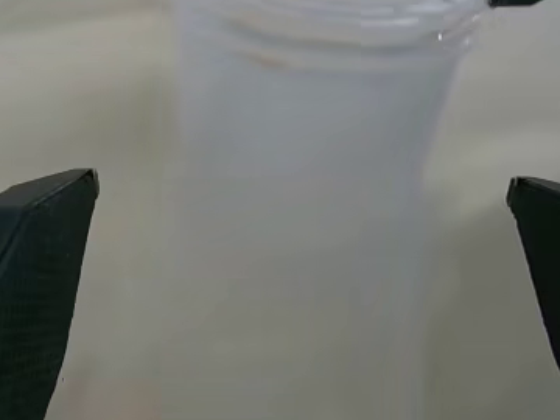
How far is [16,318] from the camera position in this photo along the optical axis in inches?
2.67

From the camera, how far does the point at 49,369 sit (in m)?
0.08

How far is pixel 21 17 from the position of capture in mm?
331

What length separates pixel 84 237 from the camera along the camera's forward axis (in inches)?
3.73

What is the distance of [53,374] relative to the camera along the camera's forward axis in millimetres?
79

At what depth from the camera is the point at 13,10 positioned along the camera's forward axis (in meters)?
0.34

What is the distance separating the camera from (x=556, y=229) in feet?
0.30

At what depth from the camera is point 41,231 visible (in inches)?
2.97
